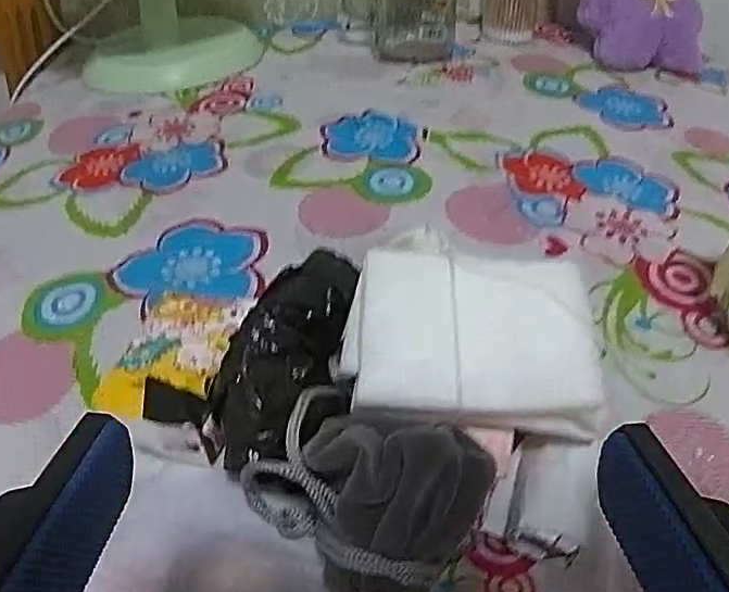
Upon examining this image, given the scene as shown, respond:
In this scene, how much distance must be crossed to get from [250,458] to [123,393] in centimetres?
6.0

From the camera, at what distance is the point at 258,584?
204mm

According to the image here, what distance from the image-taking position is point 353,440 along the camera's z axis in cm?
18.7

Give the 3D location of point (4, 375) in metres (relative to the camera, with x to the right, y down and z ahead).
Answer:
(-0.163, 0.039, 0.273)

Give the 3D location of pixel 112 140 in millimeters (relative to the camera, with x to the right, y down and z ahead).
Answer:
(-185, -111, 456)

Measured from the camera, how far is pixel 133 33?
22.72 inches

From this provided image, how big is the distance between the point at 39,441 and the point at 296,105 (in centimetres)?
33.4

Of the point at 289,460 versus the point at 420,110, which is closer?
the point at 289,460

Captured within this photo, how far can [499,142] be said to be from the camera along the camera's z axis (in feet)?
1.465

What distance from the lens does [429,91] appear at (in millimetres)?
517

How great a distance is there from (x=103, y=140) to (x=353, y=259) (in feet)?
0.778

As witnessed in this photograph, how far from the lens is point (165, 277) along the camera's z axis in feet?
1.082

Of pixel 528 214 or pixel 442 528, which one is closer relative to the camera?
pixel 442 528

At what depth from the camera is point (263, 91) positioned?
0.518m

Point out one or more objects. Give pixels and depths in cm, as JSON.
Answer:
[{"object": "flowered tablecloth", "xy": [247, 178], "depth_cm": 41.0}, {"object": "black garment", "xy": [285, 352], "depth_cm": 23.5}, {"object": "folded white cloth", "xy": [475, 341], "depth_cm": 22.0}, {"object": "grey sock", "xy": [410, 488], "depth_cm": 18.4}]

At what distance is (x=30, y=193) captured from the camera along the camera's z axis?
39.9cm

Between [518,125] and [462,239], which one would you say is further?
[518,125]

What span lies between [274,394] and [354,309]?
44mm
